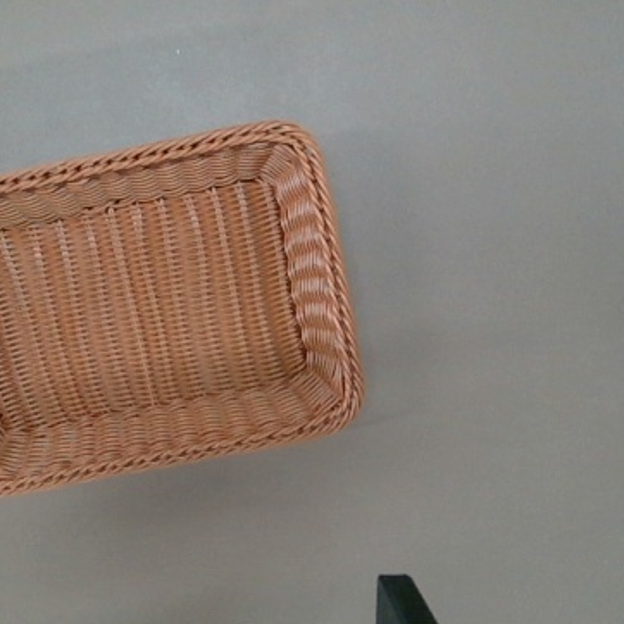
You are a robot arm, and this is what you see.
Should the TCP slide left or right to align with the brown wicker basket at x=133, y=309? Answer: left
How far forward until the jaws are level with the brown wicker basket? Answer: 403 millimeters
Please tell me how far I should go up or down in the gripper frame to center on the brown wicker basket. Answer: 51 millimeters up
